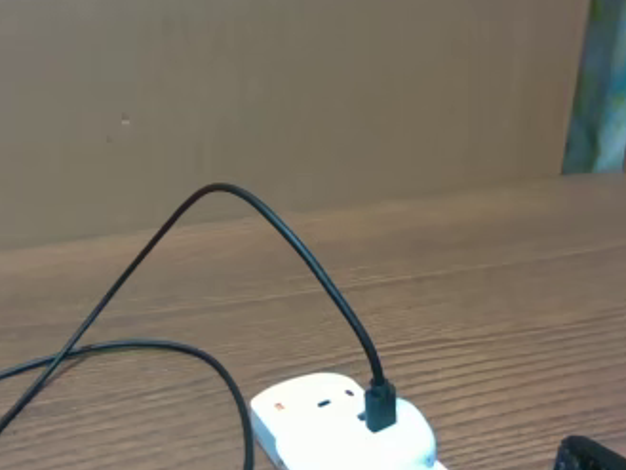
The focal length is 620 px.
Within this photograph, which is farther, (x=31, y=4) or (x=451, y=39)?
(x=451, y=39)

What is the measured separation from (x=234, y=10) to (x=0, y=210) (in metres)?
0.294

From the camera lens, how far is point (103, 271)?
538 millimetres

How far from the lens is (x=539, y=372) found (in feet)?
1.330

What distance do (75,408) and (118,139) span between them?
0.949 feet

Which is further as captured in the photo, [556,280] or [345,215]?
[345,215]

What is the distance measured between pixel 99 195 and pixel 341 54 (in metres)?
0.274

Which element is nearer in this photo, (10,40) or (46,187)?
(10,40)

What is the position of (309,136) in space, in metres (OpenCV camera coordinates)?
(-0.006, -0.100, 0.629)

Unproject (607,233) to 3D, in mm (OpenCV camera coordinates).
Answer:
(266, -2, 588)

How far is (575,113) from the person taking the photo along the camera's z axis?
27.67 inches

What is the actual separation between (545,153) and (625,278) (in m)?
0.237

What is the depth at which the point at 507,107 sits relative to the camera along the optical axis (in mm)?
677

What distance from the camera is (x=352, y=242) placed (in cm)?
58.2

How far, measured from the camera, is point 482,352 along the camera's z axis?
0.425 meters

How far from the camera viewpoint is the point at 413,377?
1.318 feet

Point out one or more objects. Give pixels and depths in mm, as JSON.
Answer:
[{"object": "white block", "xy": [339, 448], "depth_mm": 274}]

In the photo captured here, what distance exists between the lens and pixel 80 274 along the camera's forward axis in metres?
0.531
